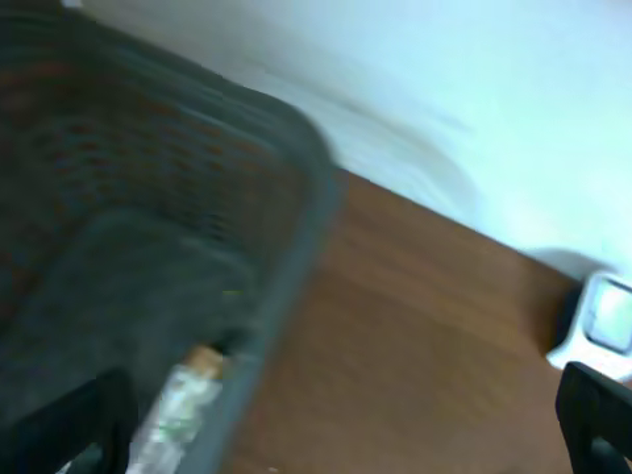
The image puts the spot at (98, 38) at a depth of 32 centimeters.
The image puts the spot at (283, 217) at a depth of 38 centimeters.
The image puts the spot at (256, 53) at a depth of 53 centimeters.
